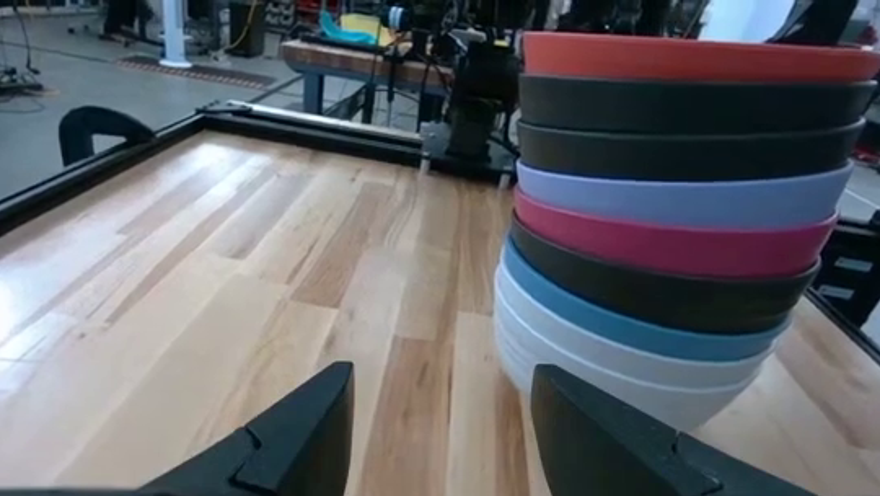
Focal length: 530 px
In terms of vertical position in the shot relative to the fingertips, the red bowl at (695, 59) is further up.
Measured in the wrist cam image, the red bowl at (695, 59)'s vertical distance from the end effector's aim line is 7 centimetres up.
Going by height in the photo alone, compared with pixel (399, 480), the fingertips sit higher.
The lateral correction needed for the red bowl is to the right.
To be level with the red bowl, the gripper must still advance 10 centimetres.
